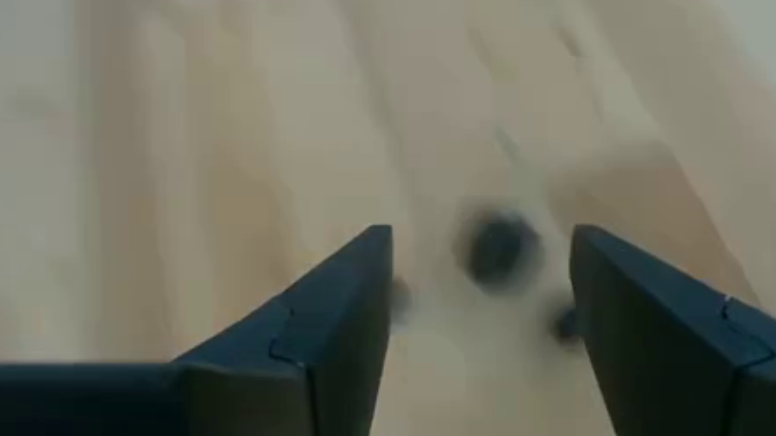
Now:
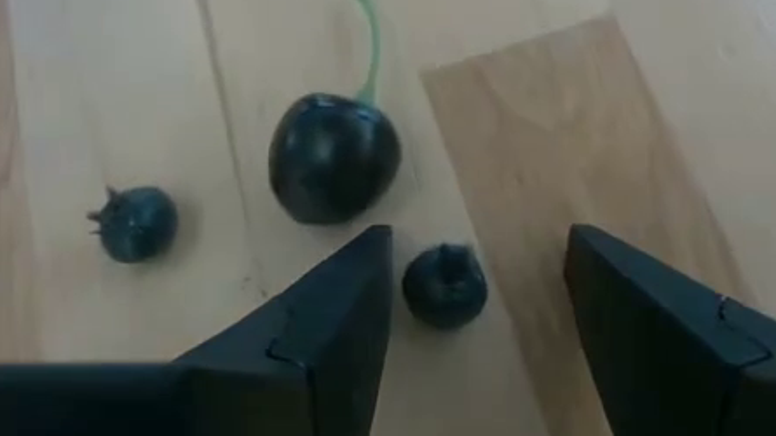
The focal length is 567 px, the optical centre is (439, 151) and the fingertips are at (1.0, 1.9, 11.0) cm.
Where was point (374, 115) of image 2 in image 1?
[514, 214]
